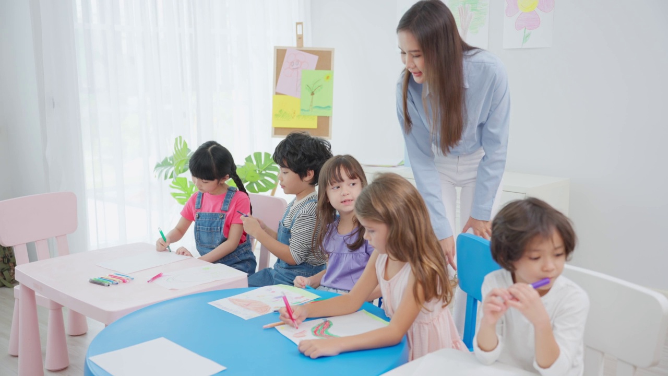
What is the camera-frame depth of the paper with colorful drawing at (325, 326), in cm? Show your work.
Edge pixels: (284, 336), (381, 318)
Actual span across the view ≈ 22.1 cm
Span in the image = √((381 - 284)² + (336 - 318)²) = 99 px
Focal length ≈ 560 px
Depth = focal length · actual span / span in the image = 560 · 22.1 / 99 = 125.0 cm
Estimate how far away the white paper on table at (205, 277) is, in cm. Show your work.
Edge pixels: (158, 284), (234, 268)
Actual span across the view ≈ 23.5 cm
Span in the image = √((234 - 158)² + (284 - 268)²) = 78 px
Depth = focal length · actual span / span in the image = 560 · 23.5 / 78 = 168.7 cm
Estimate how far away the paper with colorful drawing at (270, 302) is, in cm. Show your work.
Edge pixels: (208, 303), (319, 296)
Actual span across the view ≈ 28.3 cm
Span in the image = √((319 - 208)² + (303 - 296)²) = 111 px
Depth = focal length · actual span / span in the image = 560 · 28.3 / 111 = 142.8 cm
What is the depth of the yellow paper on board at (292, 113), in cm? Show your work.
Edge pixels: (272, 116), (317, 116)
Actual span across the view ≈ 30.6 cm
Span in the image = 317 - 272 = 45 px
Depth = focal length · actual span / span in the image = 560 · 30.6 / 45 = 380.8 cm
